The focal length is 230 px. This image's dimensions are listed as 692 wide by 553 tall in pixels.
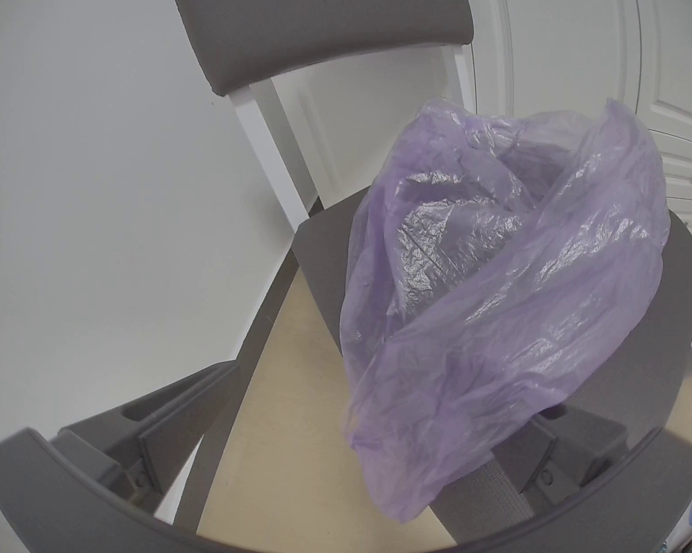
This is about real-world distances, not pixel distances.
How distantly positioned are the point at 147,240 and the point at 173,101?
1.081 ft

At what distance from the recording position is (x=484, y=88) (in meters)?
0.30

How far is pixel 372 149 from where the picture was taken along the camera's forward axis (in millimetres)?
450

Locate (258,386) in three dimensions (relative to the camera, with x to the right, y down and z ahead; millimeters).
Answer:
(-255, 328, 625)

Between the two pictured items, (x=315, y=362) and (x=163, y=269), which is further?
(x=315, y=362)

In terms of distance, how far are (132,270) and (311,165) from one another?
0.45 meters

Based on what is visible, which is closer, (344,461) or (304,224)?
(304,224)

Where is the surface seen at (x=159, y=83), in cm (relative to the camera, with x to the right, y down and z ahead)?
(-41.6, -41.5, 30.6)

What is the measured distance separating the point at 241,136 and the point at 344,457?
2.901 feet

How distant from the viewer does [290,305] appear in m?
0.80

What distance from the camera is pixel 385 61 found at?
1.008ft

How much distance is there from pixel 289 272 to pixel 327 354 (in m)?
0.35

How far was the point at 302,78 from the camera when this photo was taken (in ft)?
1.19

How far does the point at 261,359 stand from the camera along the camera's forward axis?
683mm

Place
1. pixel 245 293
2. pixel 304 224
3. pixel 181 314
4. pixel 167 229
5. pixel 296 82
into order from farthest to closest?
1. pixel 245 293
2. pixel 181 314
3. pixel 167 229
4. pixel 296 82
5. pixel 304 224

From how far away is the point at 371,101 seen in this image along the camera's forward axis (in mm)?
370

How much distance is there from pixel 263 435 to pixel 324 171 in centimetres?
69.5

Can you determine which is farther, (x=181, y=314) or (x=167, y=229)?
(x=181, y=314)

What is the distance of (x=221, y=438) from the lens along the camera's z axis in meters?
0.52

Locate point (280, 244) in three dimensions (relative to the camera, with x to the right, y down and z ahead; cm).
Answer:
(-23.5, -11.2, 80.2)

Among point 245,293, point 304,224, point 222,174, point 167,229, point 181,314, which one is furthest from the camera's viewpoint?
point 245,293

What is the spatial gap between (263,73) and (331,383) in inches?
25.01

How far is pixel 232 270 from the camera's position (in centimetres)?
61.5
